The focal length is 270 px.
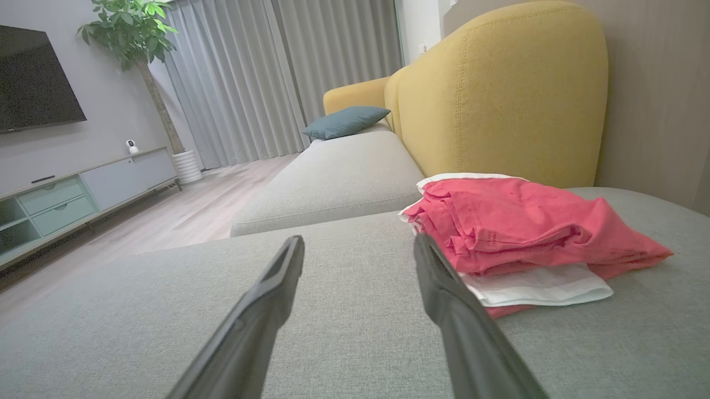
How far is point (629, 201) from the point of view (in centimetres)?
38.4

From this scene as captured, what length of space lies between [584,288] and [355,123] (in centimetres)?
163.3

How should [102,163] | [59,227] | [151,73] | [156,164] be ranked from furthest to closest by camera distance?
[151,73], [156,164], [102,163], [59,227]

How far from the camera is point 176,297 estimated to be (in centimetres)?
35.4

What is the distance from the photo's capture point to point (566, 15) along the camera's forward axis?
0.452 metres

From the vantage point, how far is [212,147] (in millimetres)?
3896

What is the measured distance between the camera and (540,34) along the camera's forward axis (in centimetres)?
45.7

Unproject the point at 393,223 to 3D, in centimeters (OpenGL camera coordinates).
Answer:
(6.0, -0.2, -42.8)

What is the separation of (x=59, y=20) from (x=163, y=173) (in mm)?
1524

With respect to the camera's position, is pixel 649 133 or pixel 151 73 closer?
pixel 649 133

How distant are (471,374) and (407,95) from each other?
1.207m

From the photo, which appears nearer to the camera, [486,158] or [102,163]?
[486,158]

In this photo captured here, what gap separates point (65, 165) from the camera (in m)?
2.152

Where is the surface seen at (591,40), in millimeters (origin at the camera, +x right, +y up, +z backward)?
(413, 317, -454)

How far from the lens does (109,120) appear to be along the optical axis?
2.595m

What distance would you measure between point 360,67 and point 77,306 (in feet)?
12.140

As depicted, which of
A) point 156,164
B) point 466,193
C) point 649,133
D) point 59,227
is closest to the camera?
point 466,193

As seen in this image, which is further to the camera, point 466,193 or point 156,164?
point 156,164

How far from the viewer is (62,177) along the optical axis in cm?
181.0

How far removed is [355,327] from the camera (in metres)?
0.248

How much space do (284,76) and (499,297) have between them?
392.3 cm

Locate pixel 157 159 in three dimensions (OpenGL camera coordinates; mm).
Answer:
(-1979, 619, -2687)

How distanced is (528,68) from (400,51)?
3.388 m
